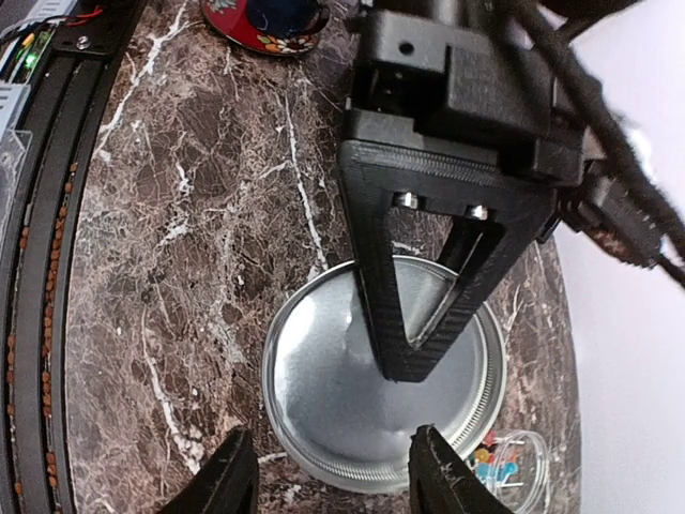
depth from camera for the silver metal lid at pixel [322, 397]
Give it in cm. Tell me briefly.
Roughly 12.3 centimeters.

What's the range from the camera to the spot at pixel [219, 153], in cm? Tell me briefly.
About 31.4 centimeters from the camera.

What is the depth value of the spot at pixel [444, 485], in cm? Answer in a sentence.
The camera is 6.6 centimeters from the spot at pixel [444, 485].

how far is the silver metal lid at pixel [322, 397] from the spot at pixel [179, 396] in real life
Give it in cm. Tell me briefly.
Close to 16.8 centimeters.

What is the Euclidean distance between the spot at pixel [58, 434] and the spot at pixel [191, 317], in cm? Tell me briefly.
About 13.7 centimeters.

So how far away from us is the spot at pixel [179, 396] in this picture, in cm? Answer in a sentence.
I'd say 23.9 centimeters.

